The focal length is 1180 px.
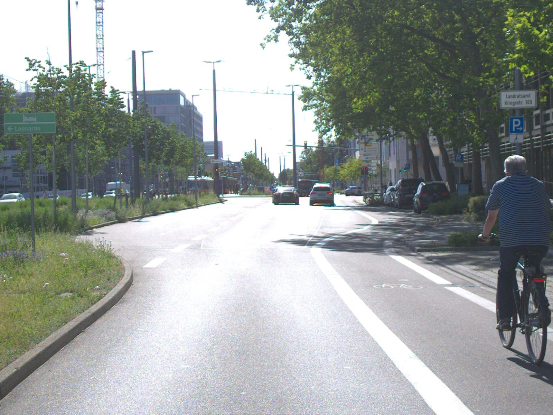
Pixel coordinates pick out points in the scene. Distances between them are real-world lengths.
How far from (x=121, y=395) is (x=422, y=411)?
223 cm

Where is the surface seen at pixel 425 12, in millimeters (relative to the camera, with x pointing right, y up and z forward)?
(6853, 8893, 54407)

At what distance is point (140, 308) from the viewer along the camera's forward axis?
15138mm

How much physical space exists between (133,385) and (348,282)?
34.7 ft

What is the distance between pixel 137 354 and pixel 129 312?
3816 mm

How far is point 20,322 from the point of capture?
1212cm

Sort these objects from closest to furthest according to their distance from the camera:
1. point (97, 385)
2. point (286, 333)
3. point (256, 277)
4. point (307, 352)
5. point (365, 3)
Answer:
point (97, 385), point (307, 352), point (286, 333), point (256, 277), point (365, 3)

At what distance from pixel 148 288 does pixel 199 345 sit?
6473mm

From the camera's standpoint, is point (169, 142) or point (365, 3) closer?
point (365, 3)

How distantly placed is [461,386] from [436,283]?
10.4 metres

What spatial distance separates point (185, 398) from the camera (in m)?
8.66

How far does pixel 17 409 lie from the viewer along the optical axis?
8.20 metres

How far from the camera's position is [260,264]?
2402cm

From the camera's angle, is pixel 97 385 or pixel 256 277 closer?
pixel 97 385

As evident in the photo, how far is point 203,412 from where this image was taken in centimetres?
816

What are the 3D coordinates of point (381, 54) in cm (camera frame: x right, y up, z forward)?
(477, 692, 5397)

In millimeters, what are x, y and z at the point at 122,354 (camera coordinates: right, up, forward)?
(-1458, -1378, 11158)

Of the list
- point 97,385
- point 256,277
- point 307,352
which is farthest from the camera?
point 256,277

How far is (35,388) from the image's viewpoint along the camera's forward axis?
9.08 m

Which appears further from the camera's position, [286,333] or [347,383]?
[286,333]

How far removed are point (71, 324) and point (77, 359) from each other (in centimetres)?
168

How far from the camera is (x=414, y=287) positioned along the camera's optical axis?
733 inches

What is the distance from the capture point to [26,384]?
9.09 metres
